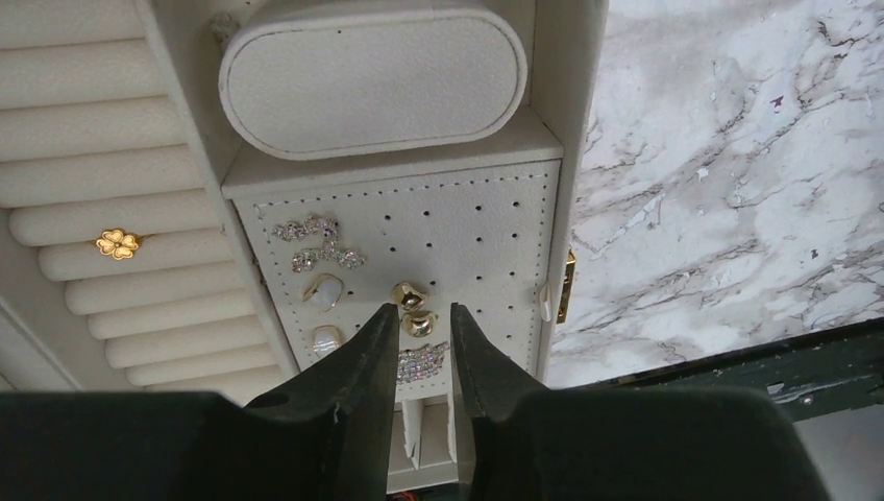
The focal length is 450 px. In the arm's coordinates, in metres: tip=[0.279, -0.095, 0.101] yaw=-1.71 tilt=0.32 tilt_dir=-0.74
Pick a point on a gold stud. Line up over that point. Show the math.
Gold stud: pixel (410, 297)
Where the gripper would land: (419, 293)
Offset right in the image ≈ -0.003 m
Offset up in the image ≈ 0.000 m
Image right, in the arm's axes = (cos(yaw), sin(yaw)) = (cos(-1.71), sin(-1.71)) = (-0.139, -0.990)
Image up, in the arm's axes = (-sin(yaw), cos(yaw)) = (0.990, -0.139)
Move = offset right × image right + offset up × image up = -0.003 × (-0.139, -0.990) + 0.000 × (0.990, -0.139) = (0.000, 0.003) m
New position = tip + move = (0.279, -0.095) + (0.000, 0.003) = (0.279, -0.092) m
Distance to move = √(0.000² + 0.003²) = 0.003 m
Lined up to begin with (within 0.02 m)? 0.003 < 0.02, so yes
